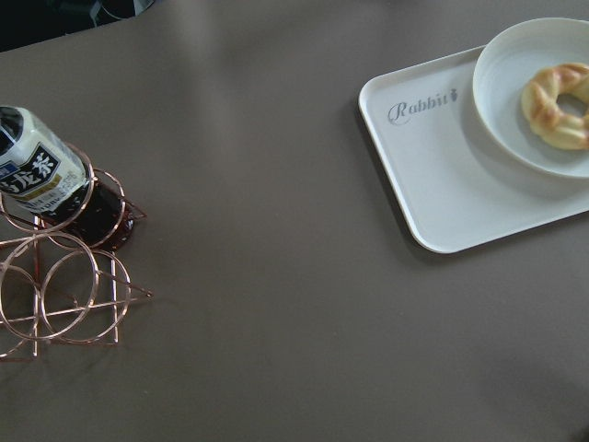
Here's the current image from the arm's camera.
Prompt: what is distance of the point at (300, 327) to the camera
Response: 433 mm

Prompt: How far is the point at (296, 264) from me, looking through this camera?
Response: 453 mm

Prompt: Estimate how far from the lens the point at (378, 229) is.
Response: 457 mm

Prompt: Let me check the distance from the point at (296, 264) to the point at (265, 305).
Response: 53 mm

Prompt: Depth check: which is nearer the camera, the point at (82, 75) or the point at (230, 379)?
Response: the point at (230, 379)

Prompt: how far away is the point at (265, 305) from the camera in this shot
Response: 443 mm

